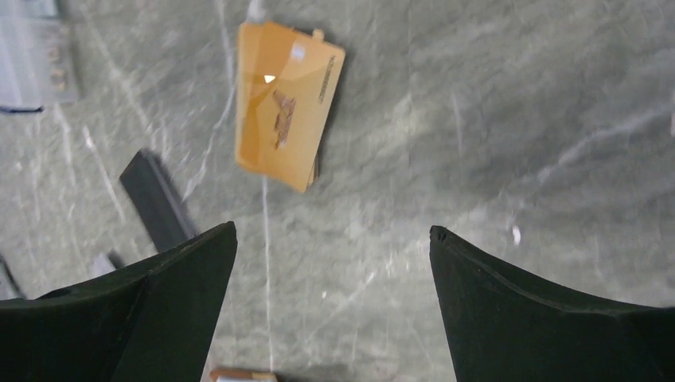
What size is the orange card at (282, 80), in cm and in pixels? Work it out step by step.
True span: about 8.8 cm
Edges: (260, 172), (295, 30)
Span in pixels = sqrt((295 - 260)^2 + (172 - 30)^2) = 146 px
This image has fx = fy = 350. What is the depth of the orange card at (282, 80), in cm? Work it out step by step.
Depth = focal length * true span / span in pixels = 350 * 8.8 / 146 = 21.1 cm
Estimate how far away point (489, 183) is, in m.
0.17
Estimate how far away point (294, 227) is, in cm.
23.2
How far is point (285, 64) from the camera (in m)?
0.19
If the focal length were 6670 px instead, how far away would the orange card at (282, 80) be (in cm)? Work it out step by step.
Depth = focal length * true span / span in pixels = 6670 * 8.8 / 146 = 402.0 cm
